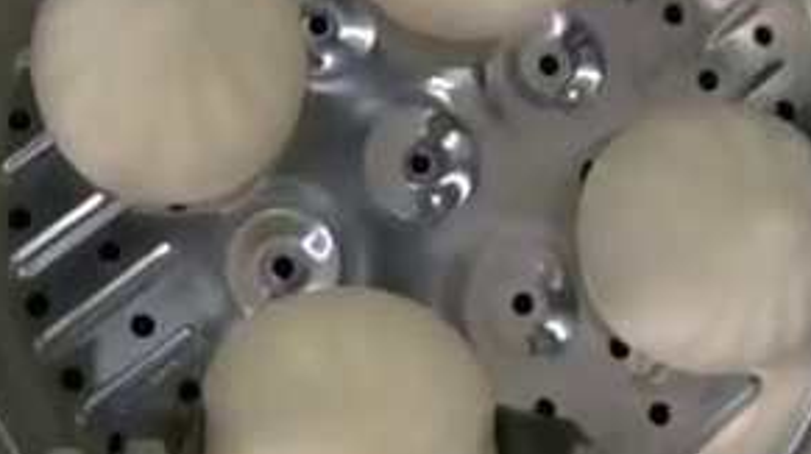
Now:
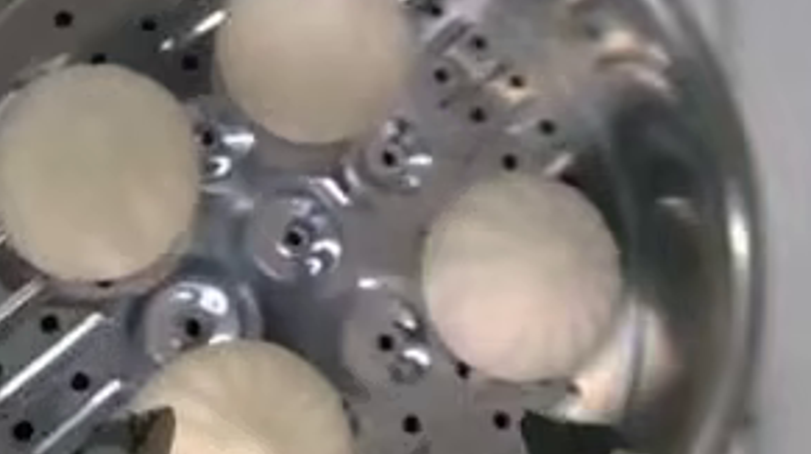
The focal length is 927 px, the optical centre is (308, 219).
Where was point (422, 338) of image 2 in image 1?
[570, 305]
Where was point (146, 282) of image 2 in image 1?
[230, 208]
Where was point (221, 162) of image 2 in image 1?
[326, 60]
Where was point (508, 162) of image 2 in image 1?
[706, 81]
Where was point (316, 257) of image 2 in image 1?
[443, 193]
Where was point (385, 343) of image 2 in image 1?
[523, 307]
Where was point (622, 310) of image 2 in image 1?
out of view
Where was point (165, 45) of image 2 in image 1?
out of view
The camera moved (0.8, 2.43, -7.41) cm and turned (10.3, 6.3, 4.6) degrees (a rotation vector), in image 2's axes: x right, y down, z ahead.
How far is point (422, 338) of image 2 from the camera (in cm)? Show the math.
Same point in image 1: (570, 305)
Lens distortion: small
Corrected for the turn = (570, 305) rotated by (-10.3, -6.3, -4.6) degrees = (482, 456)
Parallax in y = 456 - 338 = 118 px
Pixels from centre = 456 - 219 = 237 px
Depth = (focal length * move down - pixels from centre * move ahead) / parallax = (927 * 2.43 - 237 * (-7.41)) / 118 = (2252.61 - (-1756.17)) / 118 = 4008.78 / 118 = 34.0 cm
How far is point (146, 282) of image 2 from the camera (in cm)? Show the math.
Same point in image 1: (230, 208)
Lens distortion: small
Corrected for the turn = (230, 208) rotated by (-10.3, -6.3, -4.6) degrees = (130, 388)
Parallax in y = 388 - 282 = 106 px
Pixels from centre = 388 - 219 = 169 px
Depth = (focal length * move down - pixels from centre * move ahead) / parallax = (927 * 2.43 - 169 * (-7.41)) / 106 = (2252.61 - (-1252.29)) / 106 = 3504.9 / 106 = 33.1 cm
